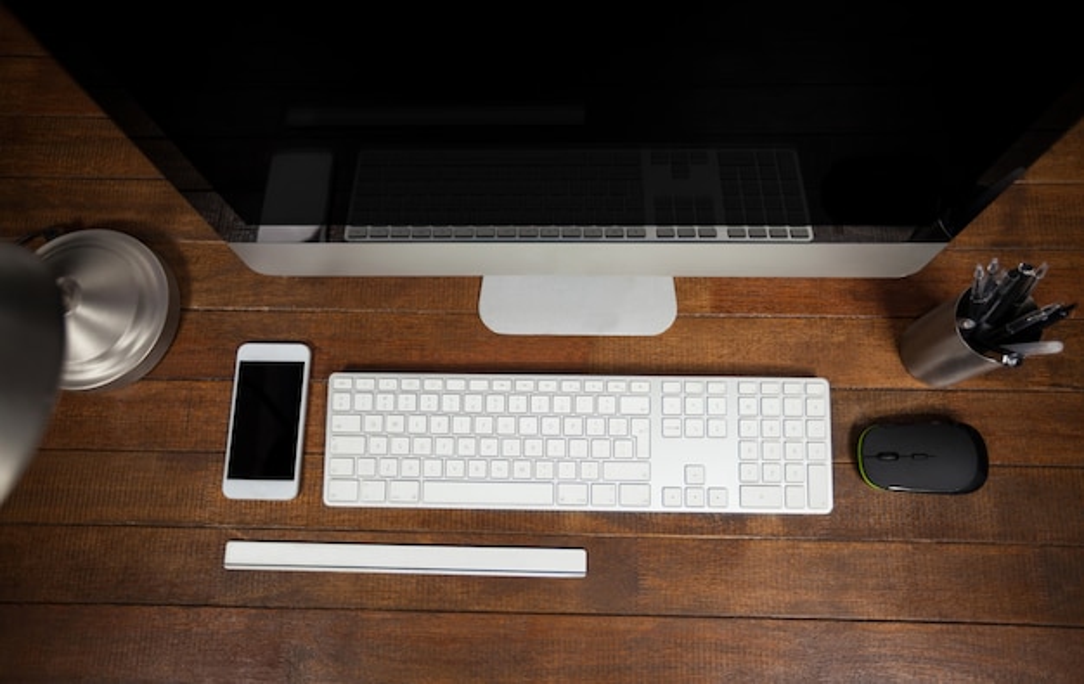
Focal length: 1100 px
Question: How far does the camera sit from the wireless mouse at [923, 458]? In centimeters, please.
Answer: 92.0

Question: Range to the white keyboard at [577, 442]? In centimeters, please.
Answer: 93.9

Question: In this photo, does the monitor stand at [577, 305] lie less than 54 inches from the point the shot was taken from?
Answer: Yes.

